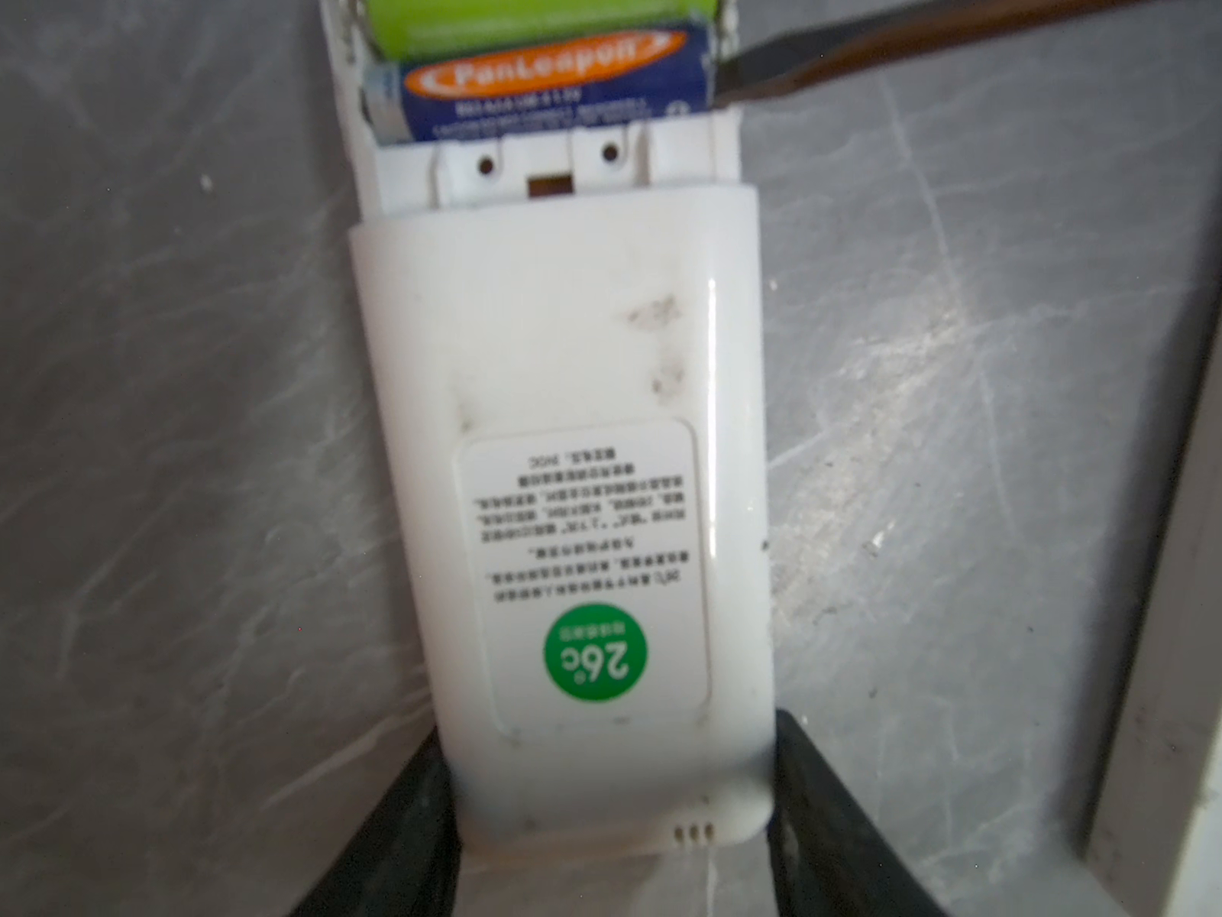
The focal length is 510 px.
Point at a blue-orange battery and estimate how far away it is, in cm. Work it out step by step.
Location: (615, 78)
Endpoints: (369, 112), (712, 63)
Apparent span = sqrt((712 - 369)^2 + (112 - 63)^2) = 346 px
Physical span: about 4.4 cm
Depth = focal length * physical span / apparent span = 510 * 4.4 / 346 = 6.5 cm
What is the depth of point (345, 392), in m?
0.084
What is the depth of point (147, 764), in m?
0.096
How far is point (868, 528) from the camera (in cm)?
9.2
